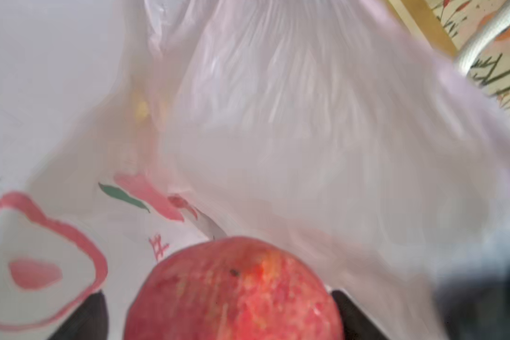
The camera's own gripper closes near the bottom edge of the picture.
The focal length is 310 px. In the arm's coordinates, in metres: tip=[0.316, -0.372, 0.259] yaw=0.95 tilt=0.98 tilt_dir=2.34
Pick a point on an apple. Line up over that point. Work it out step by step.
Apple: pixel (230, 336)
Spot straight below the gripper: (216, 313)
Offset right in the picture ≈ -0.007 m, ignoring height (the point only appears right of the landing spot because of the viewpoint)
Offset up in the picture ≈ -0.004 m
Picture right, in the arm's axes = (cos(yaw), sin(yaw)) = (cos(0.95), sin(0.95)) = (0.582, 0.813)
Picture up, in the arm's axes = (-sin(yaw), cos(yaw)) = (-0.813, 0.582)
Move = offset right * picture right + offset up * picture up = -0.007 * (0.582, 0.813) + (-0.004) * (-0.813, 0.582) = (-0.001, -0.008) m
Target = tip + move = (0.316, -0.372) + (-0.001, -0.008) = (0.315, -0.380) m
Length of the move = sqrt((-0.001)^2 + (-0.008)^2) = 0.008 m
Lined up before the move (within 0.02 m)? 0.008 < 0.02, so yes
